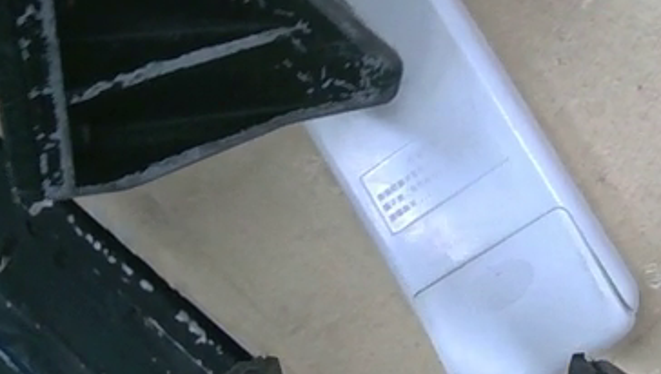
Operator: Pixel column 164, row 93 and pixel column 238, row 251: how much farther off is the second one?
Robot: 0.095 m
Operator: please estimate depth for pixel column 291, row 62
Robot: 0.171 m
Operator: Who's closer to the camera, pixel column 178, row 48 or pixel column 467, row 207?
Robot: pixel column 178, row 48
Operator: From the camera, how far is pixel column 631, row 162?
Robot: 0.195 m
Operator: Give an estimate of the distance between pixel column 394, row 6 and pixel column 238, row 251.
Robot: 0.096 m
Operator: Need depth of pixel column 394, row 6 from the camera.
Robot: 0.206 m
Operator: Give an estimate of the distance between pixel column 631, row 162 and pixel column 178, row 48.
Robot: 0.114 m
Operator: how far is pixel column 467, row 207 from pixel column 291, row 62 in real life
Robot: 0.060 m
